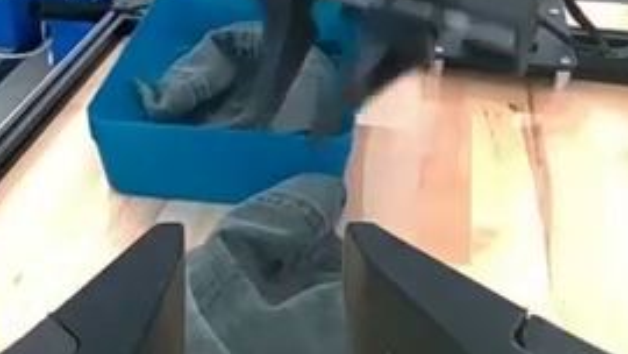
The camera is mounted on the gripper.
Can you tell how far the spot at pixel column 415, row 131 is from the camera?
Estimated at 63.0 cm.
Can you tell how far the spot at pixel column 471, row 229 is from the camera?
Estimated at 53.5 cm.
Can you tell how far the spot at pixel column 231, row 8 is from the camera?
Estimated at 70.0 cm.
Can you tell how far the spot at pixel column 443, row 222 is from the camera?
Estimated at 53.8 cm.
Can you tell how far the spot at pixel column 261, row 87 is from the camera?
Estimated at 39.8 cm.
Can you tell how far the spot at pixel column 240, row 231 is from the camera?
Estimated at 42.4 cm.
